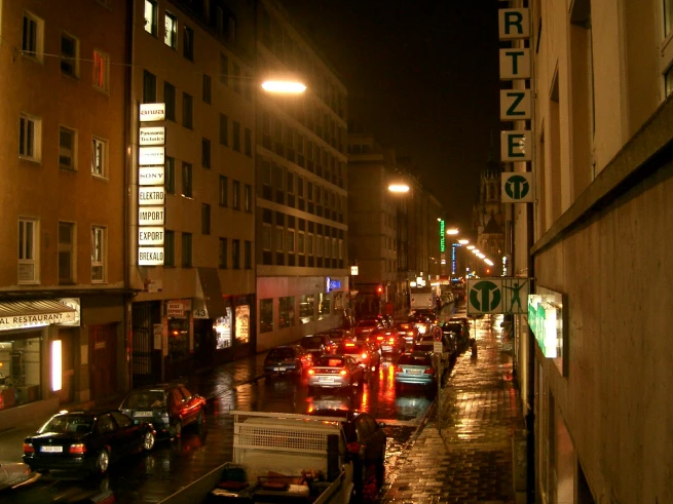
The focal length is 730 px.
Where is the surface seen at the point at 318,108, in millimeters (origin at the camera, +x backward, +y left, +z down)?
(-57806, 1459, -11347)

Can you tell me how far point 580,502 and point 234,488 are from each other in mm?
5641

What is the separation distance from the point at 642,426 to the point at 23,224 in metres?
22.1

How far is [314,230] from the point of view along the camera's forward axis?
184 ft

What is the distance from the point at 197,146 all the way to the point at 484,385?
17211mm

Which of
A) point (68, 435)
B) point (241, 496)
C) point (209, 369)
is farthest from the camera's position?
point (209, 369)

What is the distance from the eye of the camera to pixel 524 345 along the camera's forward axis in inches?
913

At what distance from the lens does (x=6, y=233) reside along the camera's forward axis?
70.7 ft

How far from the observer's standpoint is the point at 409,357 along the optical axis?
98.0 ft

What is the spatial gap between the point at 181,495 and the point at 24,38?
18.0 meters

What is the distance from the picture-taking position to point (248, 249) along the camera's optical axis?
42.1 metres

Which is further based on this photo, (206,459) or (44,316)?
(44,316)

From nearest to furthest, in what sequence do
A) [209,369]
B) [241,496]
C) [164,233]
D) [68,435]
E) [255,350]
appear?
[241,496] → [68,435] → [164,233] → [209,369] → [255,350]

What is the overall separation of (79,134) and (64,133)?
0.65 metres

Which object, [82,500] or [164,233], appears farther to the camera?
[164,233]

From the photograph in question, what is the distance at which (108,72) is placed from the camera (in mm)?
27230

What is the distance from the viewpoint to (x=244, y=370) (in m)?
36.0

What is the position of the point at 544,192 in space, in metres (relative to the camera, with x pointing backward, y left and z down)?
(-12.27, -3.49, -1.00)

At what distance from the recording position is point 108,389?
27.4 metres

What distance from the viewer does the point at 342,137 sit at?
66.1 metres

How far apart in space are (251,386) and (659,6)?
2847cm

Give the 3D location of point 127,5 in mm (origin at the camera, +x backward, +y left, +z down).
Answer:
(-28807, 8177, -9668)

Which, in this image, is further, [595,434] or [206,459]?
[206,459]
